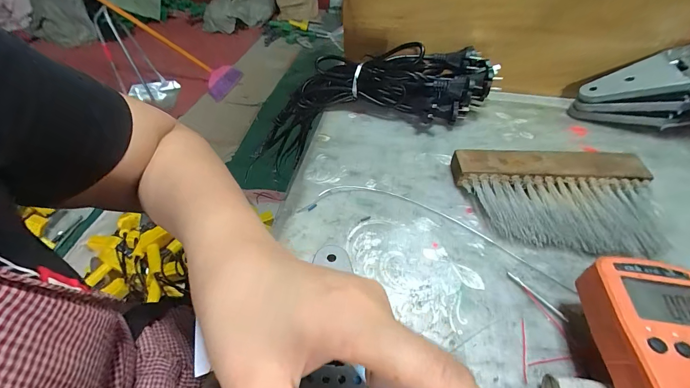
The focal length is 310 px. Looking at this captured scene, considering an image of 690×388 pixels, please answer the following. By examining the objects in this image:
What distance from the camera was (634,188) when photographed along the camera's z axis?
0.31 m

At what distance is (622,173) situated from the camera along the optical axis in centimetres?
31.7

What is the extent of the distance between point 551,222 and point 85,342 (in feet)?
1.23

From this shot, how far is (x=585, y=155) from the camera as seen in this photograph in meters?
0.33

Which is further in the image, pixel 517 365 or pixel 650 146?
pixel 650 146

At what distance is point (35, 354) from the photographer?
0.532 ft

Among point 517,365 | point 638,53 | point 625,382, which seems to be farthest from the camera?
point 638,53

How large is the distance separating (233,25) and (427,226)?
8.395 ft

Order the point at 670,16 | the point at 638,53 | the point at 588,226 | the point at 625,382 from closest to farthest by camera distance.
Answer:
the point at 625,382 → the point at 588,226 → the point at 670,16 → the point at 638,53

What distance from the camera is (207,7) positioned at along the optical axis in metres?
2.38

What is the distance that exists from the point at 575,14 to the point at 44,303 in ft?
1.80

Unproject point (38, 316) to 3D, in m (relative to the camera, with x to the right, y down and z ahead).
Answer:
(-0.167, 0.066, 0.167)

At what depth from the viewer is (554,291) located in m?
0.26

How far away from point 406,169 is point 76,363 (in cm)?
31.5

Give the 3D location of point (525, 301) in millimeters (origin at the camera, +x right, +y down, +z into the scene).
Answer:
(148, 89, 252)

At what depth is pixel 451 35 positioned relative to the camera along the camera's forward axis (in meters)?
0.42

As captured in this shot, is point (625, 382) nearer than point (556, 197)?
Yes

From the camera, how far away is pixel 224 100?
184.5cm

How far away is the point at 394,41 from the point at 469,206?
10.61 inches

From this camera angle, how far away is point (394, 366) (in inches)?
3.85

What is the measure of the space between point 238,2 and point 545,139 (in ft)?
8.19

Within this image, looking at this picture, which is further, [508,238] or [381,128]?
[381,128]

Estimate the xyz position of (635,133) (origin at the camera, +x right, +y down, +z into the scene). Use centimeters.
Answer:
(37.1, -7.8, 39.0)
